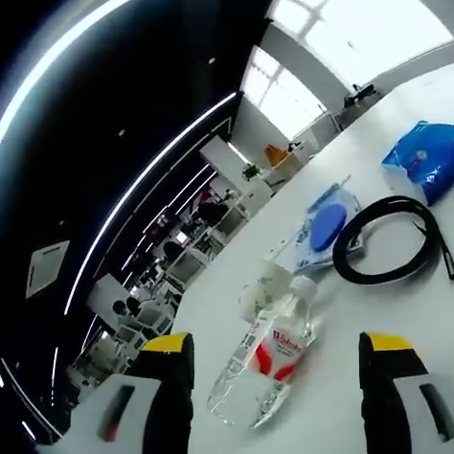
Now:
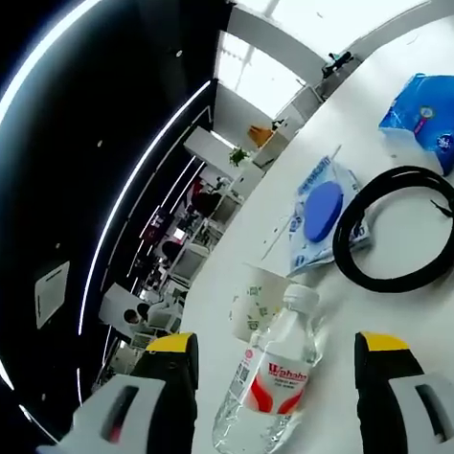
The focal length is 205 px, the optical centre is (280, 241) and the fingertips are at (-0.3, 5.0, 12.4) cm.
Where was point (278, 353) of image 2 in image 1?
[281, 325]
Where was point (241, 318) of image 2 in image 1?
[250, 302]
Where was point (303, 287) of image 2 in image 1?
[307, 279]
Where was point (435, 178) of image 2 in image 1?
[419, 206]
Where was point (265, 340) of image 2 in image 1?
[272, 314]
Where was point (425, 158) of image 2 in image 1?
[414, 190]
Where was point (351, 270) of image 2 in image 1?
[345, 270]
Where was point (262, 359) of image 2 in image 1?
[269, 327]
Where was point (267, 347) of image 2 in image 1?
[274, 318]
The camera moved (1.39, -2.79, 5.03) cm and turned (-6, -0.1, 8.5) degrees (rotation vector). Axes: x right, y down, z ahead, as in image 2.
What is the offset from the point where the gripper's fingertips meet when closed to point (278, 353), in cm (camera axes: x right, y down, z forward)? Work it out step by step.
In image 1: (281, 325)
Lens distortion: too large to triangulate
Estimated depth: about 14.0 cm
Right of the camera: about -0.2 cm
Down from the camera: about 8.7 cm
From the fingertips = (right, down, depth) - fingertips = (-0.2, 8.7, 14.0) - (-0.3, 5.0, 12.4) = (0.1, 3.7, 1.6) cm
Would closing now pinch that exact spot? no
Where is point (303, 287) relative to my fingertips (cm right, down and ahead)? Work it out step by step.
In image 1: (307, 279)
Lens distortion: small
Without the rotation = (307, 279) rotated by (6, 0.1, -8.5) degrees = (311, 253)
Parallax in y = 253 - 287 = -34 px
Pixels from centre = 253 - 241 = 12 px
Depth = (focal length * move down - pixels from centre * move ahead) / parallax = (205 * (-2.79) - 12 * 5.03) / (-34) = (-571.95 - 60.36) / (-34) = -632.31 / (-34) = 18.6 cm
Right of the camera: about 2.2 cm
Down from the camera: about 4.3 cm
From the fingertips = (right, down, depth) - fingertips = (2.2, 4.3, 18.6) - (-0.3, 5.0, 12.4) = (2.5, -0.7, 6.2) cm
Would closing now pinch that exact spot? no
